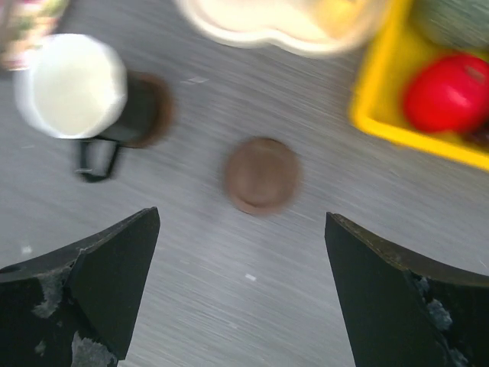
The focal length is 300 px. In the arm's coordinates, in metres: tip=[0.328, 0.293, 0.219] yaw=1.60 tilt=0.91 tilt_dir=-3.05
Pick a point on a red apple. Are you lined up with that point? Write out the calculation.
Red apple: at (447, 95)
Spot straight below the gripper: (255, 203)
Gap right in the picture ≈ 0.178 m
Gap up in the picture ≈ 0.104 m
Picture right, in the arm's axes = (cos(yaw), sin(yaw)) = (cos(1.60), sin(1.60)) = (-0.029, 1.000)
Picture up, in the arm's axes = (-sin(yaw), cos(yaw)) = (-1.000, -0.029)
Move = gap right · picture right + gap up · picture up = 0.178 · (-0.029, 1.000) + 0.104 · (-1.000, -0.029) = (-0.109, 0.175) m
Target = tip + move = (0.328, 0.293) + (-0.109, 0.175) = (0.219, 0.468) m
Distance to move = √((-0.109)² + 0.175²) = 0.206 m
Lined up (within 0.02 m)? 0.206 ≥ 0.02, so no
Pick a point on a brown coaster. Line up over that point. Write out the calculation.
Brown coaster: at (263, 170)
Spot straight below the gripper: (255, 203)
Gap right in the picture ≈ 0.009 m
Gap up in the picture ≈ 0.039 m
Picture right, in the arm's axes = (cos(yaw), sin(yaw)) = (cos(1.60), sin(1.60)) = (-0.029, 1.000)
Picture up, in the arm's axes = (-sin(yaw), cos(yaw)) = (-1.000, -0.029)
Move = gap right · picture right + gap up · picture up = 0.009 · (-0.029, 1.000) + 0.039 · (-1.000, -0.029) = (-0.039, 0.008) m
Target = tip + move = (0.328, 0.293) + (-0.039, 0.008) = (0.289, 0.301) m
Distance to move = √((-0.039)² + 0.008²) = 0.040 m
Lined up to begin with (within 0.02 m)? 0.040 ≥ 0.02, so no
